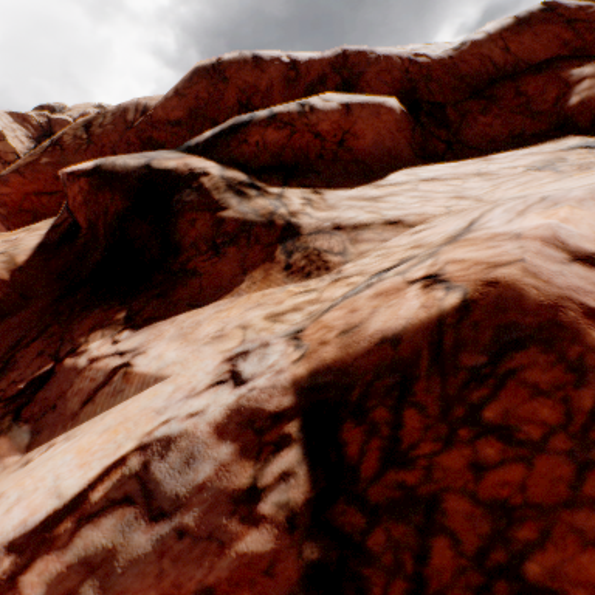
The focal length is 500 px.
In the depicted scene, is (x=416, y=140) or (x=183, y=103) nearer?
(x=416, y=140)

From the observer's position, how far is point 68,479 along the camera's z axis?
5959mm

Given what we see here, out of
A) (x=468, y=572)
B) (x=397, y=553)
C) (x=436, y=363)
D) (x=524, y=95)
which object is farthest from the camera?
(x=524, y=95)

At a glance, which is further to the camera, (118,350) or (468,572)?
(118,350)

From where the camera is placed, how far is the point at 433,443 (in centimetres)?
498

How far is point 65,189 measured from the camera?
1472cm

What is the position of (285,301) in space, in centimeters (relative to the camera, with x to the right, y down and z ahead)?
(-24, 6, 929)

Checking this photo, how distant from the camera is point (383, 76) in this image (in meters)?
18.0

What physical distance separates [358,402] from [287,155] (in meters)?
11.2

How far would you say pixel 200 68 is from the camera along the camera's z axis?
64.6 feet

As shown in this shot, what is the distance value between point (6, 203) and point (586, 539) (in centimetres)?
2536

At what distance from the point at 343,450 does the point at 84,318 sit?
865 cm

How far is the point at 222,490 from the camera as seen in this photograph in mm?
5383

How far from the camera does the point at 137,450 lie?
600cm

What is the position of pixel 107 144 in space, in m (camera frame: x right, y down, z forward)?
(-8.39, -6.73, 21.10)

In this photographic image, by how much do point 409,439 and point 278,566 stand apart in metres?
1.78

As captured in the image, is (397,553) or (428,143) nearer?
(397,553)

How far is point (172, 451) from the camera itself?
5739 mm

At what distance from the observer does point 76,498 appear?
5.56 meters

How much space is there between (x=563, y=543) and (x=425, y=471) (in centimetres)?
119

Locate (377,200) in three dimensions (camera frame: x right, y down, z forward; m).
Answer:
(1.88, -2.35, 12.02)

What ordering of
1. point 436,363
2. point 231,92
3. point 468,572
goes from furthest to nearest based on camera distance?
point 231,92 > point 436,363 > point 468,572

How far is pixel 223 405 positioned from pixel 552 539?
12.0 ft
